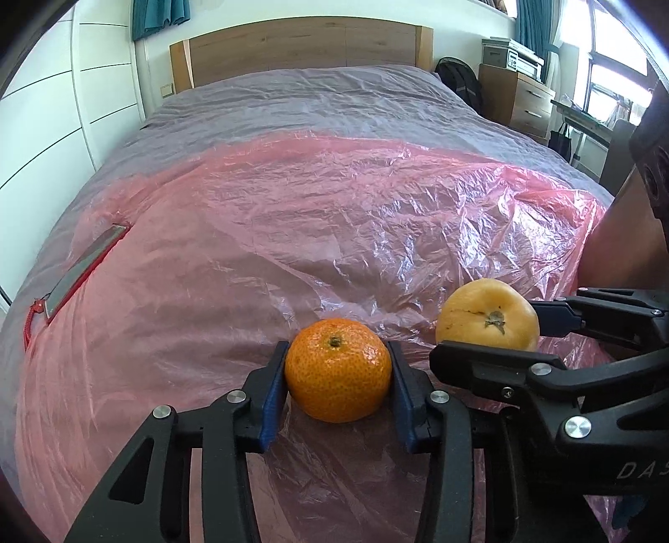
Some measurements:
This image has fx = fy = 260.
Q1. Versus the wooden dresser, is the small orange mandarin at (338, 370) further right or further left in the image? Answer in JSON.
A1. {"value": "left"}

Q2. From the camera's point of view, does the small orange mandarin need to move closer or farther to get to the wooden dresser? Answer in JSON.
A2. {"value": "farther"}

Q3. Would you say the small orange mandarin is wider than 27 mm? Answer in JSON.
A3. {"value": true}

Q4. is the wooden dresser down or up from the small orange mandarin in the frame
Answer in JSON.
A4. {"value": "up"}

